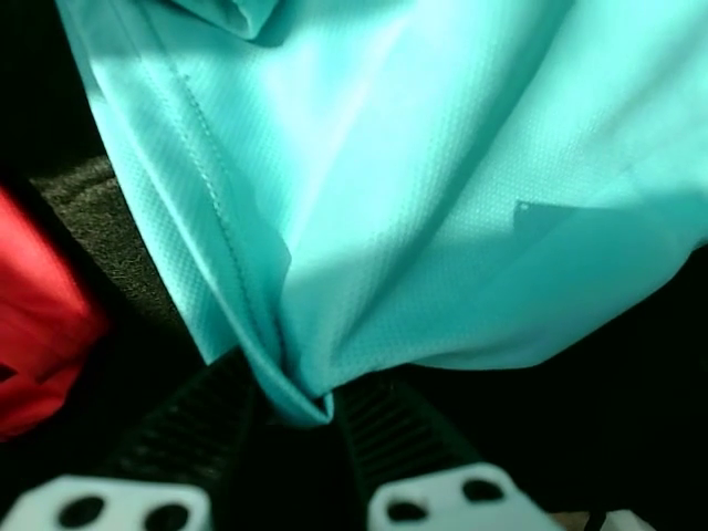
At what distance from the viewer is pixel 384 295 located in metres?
0.12

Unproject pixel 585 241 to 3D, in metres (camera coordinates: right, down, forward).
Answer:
(0.066, -0.004, 0.137)

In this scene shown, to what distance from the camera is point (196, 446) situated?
8.7 cm

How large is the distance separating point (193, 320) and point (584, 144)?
11.2 centimetres

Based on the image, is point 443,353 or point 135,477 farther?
point 443,353

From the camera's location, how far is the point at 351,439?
0.09 meters

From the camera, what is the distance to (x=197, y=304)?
5.19 inches

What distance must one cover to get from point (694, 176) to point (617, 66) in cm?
3.9

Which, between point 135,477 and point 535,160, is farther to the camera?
point 535,160

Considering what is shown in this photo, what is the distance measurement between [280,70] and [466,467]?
10.3 centimetres

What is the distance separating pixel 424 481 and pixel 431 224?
0.06m

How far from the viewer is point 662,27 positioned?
125 mm

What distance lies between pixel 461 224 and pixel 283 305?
0.165 feet

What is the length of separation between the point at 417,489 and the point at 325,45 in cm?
10.4

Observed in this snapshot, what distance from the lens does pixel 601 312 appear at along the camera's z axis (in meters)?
0.14

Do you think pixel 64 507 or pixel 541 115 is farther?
pixel 541 115

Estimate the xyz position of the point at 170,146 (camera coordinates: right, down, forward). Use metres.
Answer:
(-0.043, -0.028, 0.127)

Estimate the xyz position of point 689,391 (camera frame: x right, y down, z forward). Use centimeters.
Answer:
(12.7, 4.8, 18.4)

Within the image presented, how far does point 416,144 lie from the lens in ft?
0.39

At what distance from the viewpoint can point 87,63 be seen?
0.426 ft

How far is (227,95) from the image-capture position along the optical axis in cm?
13.2
